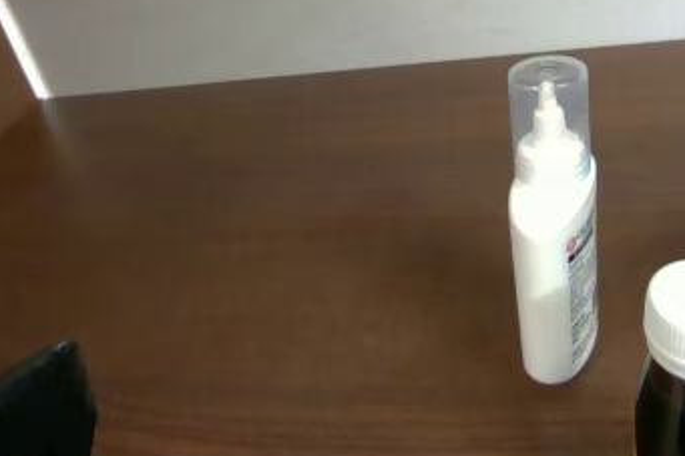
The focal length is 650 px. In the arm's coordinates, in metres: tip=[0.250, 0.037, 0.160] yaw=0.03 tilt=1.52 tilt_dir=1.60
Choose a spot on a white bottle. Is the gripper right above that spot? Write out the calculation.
White bottle: pixel (553, 189)
Where the gripper would land: below the image
Gap right in the image ≈ 0.044 m
Gap up in the image ≈ 0.139 m
Image right, in the arm's axes = (cos(yaw), sin(yaw)) = (cos(0.03), sin(0.03)) = (1.000, 0.030)
Image up, in the arm's axes = (-sin(yaw), cos(yaw)) = (-0.030, 1.000)
Move = gap right × image right + gap up × image up = 0.044 × (1.000, 0.030) + 0.139 × (-0.030, 1.000) = (0.040, 0.140) m
Target = tip + move = (0.250, 0.037) + (0.040, 0.140) = (0.290, 0.177) m
Length of the move = √(0.040² + 0.140²) = 0.146 m
Lined up (within 0.02 m)? 0.146 ≥ 0.02, so no
